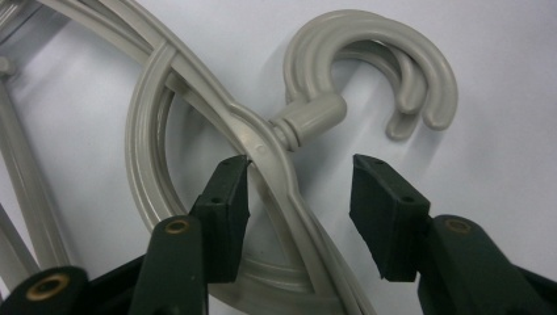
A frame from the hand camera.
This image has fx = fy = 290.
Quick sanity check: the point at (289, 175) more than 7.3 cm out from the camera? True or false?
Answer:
true
